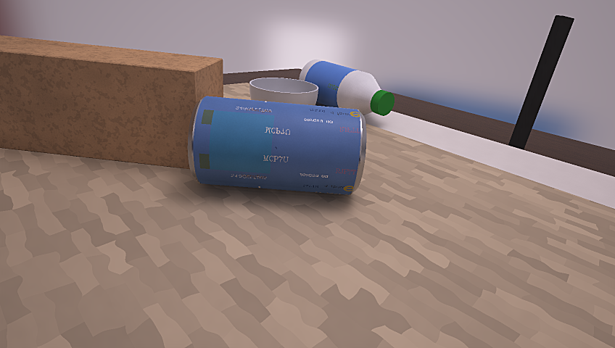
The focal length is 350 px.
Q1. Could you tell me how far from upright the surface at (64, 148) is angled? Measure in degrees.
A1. 0 deg

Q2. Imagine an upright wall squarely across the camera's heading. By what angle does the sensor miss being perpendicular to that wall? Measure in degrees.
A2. 64 deg

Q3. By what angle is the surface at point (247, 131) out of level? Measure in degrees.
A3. 55 deg

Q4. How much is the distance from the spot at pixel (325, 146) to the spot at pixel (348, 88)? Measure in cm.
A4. 23.3 centimeters

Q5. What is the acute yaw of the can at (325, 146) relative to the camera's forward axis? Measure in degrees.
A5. 87 deg

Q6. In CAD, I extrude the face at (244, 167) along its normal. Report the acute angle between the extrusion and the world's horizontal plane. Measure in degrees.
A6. 8 deg

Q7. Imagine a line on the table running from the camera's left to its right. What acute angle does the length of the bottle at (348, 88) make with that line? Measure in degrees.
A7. 54 deg

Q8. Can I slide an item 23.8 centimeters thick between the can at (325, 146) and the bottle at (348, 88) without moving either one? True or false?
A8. false

